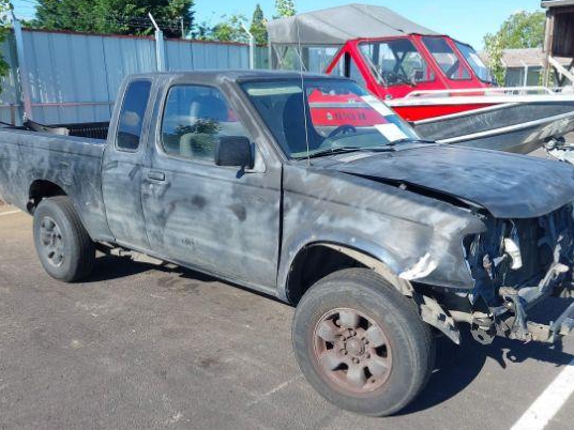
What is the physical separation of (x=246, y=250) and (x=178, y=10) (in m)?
35.2

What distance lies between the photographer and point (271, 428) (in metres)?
3.31

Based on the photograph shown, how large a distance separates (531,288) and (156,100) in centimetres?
307

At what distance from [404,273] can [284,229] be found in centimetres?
93

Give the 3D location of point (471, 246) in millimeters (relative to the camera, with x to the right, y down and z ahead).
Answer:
(982, 168, 3069)

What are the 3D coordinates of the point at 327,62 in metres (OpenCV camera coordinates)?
(0.86, -3.26, 12.53)

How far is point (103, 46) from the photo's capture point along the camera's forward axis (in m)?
12.3

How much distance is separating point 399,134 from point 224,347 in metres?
2.19

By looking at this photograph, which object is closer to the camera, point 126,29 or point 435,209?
point 435,209

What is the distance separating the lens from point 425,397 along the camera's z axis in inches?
142

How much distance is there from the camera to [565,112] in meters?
7.71

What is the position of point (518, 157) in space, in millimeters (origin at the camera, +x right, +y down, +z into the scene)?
(1702, -421, 4241)

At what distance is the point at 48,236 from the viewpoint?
579 cm

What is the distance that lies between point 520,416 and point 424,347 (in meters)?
0.84

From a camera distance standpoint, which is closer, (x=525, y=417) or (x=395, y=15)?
(x=525, y=417)

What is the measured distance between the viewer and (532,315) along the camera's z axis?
471 cm

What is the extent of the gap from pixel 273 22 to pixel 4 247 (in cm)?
816

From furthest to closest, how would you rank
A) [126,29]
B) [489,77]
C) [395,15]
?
1. [126,29]
2. [395,15]
3. [489,77]

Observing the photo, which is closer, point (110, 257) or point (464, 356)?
point (464, 356)

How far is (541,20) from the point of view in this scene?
7712 cm

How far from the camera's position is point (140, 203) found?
463cm

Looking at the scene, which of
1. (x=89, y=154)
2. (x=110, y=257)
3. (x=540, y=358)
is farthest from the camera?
(x=110, y=257)

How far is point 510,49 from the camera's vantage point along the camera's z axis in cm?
5955
